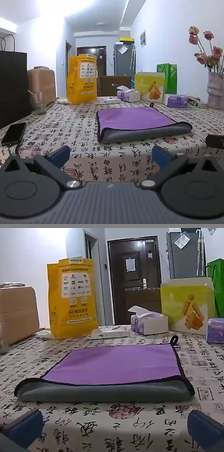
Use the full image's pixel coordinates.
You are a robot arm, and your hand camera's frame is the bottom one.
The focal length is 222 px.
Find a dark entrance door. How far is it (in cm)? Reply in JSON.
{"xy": [133, 278], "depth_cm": 490.9}
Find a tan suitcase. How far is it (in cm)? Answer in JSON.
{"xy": [11, 314], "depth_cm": 79.8}
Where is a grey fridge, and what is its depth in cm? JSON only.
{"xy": [184, 251], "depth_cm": 295.5}
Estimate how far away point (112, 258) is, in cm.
484.3
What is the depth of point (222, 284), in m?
0.689
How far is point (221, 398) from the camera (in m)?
0.309
